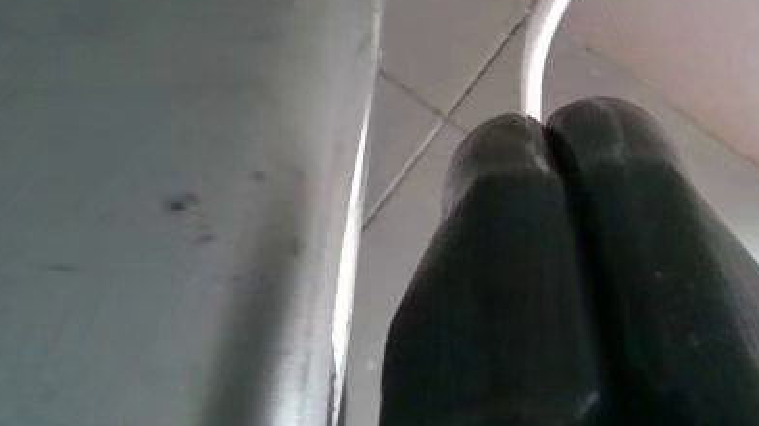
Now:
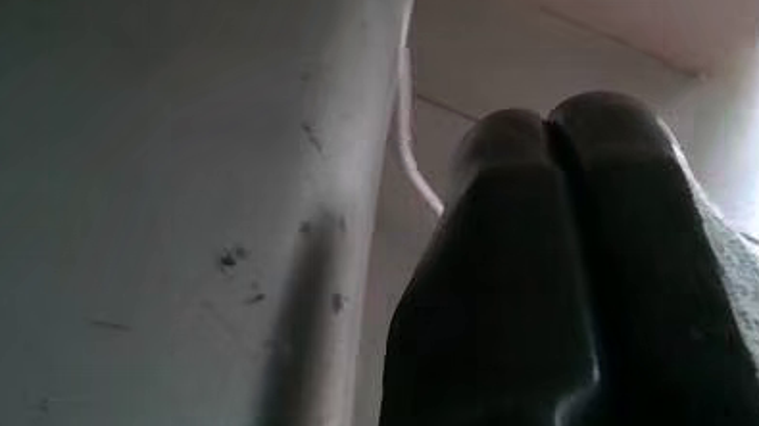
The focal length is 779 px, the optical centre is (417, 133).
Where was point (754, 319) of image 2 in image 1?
on the gripper
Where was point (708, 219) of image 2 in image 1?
on the gripper
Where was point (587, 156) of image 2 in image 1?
on the gripper
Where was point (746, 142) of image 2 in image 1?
out of view
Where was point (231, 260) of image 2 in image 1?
on the gripper
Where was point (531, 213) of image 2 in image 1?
on the gripper
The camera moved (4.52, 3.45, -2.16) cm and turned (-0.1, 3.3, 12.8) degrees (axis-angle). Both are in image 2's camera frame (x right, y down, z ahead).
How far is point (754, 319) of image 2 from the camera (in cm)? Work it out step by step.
Same point in image 1: it moves with the camera, so can't triangulate
Estimated depth ≈ 5.9 cm
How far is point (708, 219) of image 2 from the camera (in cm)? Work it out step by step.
Same point in image 1: it moves with the camera, so can't triangulate
Estimated depth ≈ 6.5 cm
